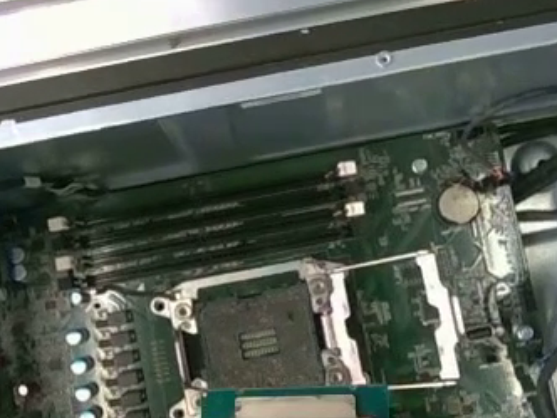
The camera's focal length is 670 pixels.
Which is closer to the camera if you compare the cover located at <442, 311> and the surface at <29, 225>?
the cover located at <442, 311>
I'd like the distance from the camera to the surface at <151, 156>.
30 centimeters
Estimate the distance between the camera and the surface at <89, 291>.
34 centimeters
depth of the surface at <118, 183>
34 centimeters
